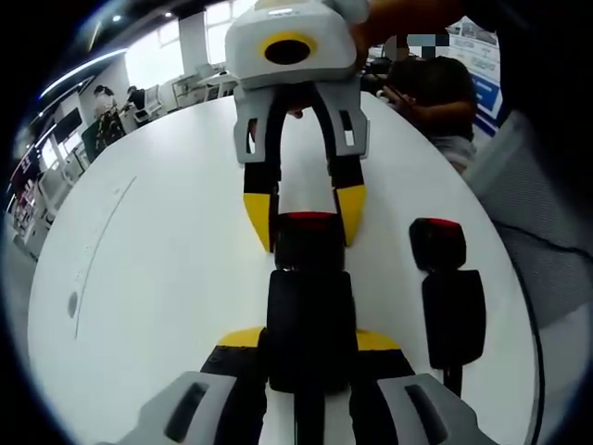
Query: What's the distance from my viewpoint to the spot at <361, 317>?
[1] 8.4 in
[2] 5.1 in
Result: 2
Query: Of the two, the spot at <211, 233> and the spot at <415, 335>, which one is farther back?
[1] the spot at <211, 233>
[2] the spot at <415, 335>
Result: 1
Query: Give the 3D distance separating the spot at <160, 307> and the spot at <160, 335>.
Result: 1.0 in.
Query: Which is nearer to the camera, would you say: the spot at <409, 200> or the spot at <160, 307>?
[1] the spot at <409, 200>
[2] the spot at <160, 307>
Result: 2
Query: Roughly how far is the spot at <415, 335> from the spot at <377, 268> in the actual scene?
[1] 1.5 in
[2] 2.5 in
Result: 2
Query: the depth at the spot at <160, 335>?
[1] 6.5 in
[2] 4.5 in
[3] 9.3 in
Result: 2
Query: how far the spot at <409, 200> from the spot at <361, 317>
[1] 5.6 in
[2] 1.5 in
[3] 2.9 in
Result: 1
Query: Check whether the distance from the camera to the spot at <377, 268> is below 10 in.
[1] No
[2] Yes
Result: 2
